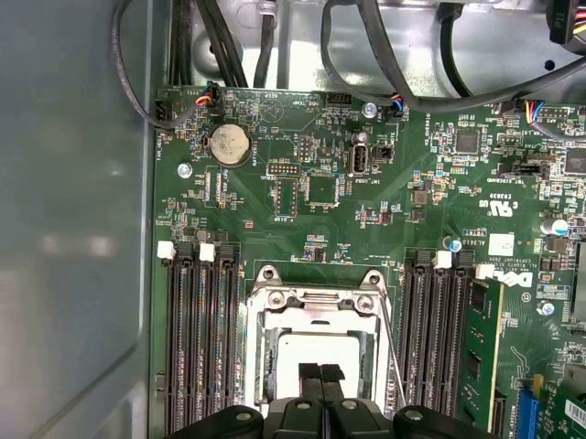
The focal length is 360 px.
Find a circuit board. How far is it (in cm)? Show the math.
Position in the image: (309, 203)
Opposite edges: (154, 262), (576, 263)
Size in pixels = √((576 − 154)² + (263 − 262)²) = 422 px
Real size ≈ 22.4 cm
Depth = focal length × real size / size in pixels = 360 × 22.4 / 422 = 19.1 cm
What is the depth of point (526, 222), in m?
0.189
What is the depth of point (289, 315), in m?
0.186
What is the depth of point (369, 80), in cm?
20.0
